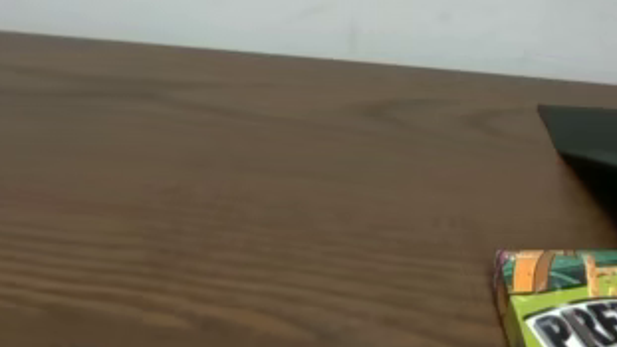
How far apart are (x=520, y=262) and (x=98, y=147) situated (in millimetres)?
310

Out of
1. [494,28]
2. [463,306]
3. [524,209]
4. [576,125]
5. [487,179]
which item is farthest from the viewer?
[494,28]

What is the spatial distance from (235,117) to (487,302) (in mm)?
262

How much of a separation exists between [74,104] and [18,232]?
0.17 m

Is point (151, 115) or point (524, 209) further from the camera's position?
point (151, 115)

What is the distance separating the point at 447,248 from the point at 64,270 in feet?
0.71

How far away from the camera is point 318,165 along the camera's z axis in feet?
1.53

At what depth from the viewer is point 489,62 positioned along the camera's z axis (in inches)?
23.70

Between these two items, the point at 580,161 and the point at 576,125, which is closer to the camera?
the point at 580,161

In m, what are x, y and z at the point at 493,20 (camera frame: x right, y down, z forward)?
(0.172, -0.143, 0.581)

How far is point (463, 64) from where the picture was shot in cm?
60.9

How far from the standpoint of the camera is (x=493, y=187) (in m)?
0.44

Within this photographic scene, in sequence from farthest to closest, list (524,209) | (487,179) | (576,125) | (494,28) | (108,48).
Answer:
(108,48) > (494,28) > (576,125) > (487,179) > (524,209)

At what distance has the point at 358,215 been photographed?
41.3 centimetres

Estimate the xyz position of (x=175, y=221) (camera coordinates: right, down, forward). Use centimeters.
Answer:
(-7.9, 2.9, 41.1)

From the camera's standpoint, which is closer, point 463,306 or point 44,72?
point 463,306

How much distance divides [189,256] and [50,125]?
19.9 centimetres

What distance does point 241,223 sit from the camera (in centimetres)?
40.9

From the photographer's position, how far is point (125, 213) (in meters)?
0.42

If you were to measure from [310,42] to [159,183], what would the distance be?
0.806ft

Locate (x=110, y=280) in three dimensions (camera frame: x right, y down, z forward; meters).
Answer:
(-0.105, 0.057, 0.367)

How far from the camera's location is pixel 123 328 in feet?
1.10

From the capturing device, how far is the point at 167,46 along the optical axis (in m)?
0.65
